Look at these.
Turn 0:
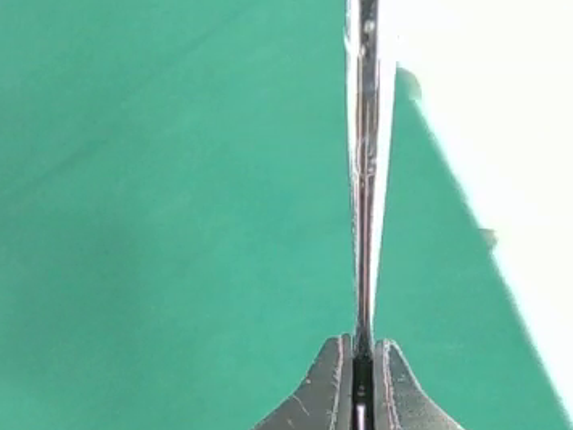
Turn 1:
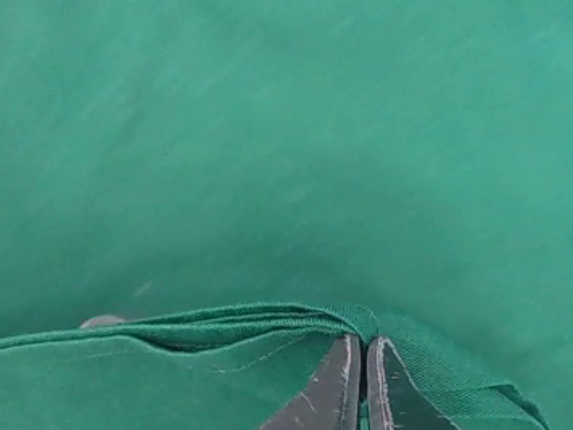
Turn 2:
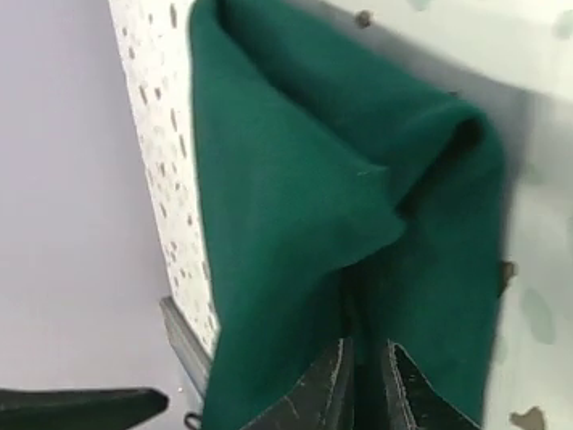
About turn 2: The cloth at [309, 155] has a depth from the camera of 6.4 inches.
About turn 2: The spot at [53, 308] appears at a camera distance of 31.6 inches.
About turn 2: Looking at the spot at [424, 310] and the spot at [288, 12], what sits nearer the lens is the spot at [424, 310].
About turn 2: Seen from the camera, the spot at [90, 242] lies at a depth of 31.0 inches.
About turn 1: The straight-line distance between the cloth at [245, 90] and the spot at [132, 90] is 1.9 inches.
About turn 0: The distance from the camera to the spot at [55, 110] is 15.3 inches.
